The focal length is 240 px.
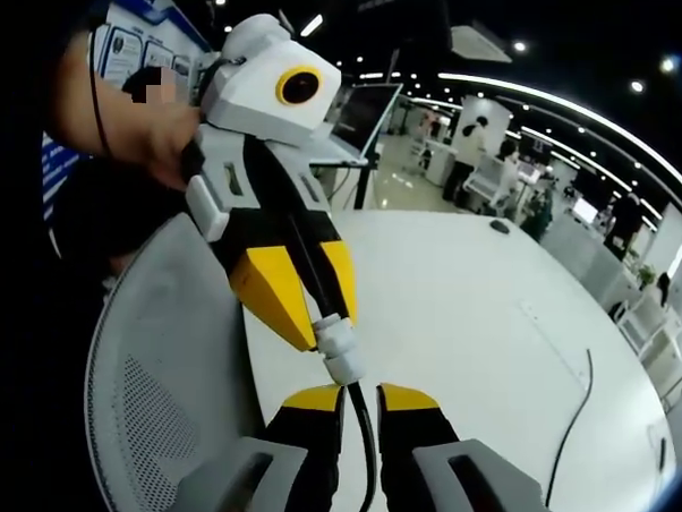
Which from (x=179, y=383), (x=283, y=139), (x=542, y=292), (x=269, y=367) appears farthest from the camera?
(x=542, y=292)

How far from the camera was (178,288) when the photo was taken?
9.35 inches

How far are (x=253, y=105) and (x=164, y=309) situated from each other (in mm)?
222

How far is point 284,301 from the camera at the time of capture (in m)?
0.096

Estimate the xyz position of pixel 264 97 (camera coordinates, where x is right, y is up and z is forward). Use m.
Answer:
(-0.043, 0.089, 0.108)

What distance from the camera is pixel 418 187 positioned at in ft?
11.868

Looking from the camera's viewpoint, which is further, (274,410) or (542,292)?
(542,292)

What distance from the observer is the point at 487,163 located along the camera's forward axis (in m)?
2.448

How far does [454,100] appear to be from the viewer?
14.208 feet

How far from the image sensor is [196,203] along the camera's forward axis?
94mm

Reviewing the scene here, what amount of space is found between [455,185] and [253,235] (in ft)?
11.837

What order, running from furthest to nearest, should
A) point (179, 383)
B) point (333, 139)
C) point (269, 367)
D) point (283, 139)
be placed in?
1. point (333, 139)
2. point (269, 367)
3. point (179, 383)
4. point (283, 139)

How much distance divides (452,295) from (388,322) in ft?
0.580

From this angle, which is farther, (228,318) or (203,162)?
(228,318)

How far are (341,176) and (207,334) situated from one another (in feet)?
6.500

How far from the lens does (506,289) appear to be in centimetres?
50.4

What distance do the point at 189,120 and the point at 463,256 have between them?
65.2cm

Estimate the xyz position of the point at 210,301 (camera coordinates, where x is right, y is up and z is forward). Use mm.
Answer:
(-183, -61, 294)

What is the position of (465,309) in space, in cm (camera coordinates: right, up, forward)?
(24.6, -10.5, 42.2)

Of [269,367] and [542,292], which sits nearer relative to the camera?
[269,367]

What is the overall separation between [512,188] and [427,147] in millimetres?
2037

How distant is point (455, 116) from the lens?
4460 mm

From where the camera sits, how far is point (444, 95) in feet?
14.528
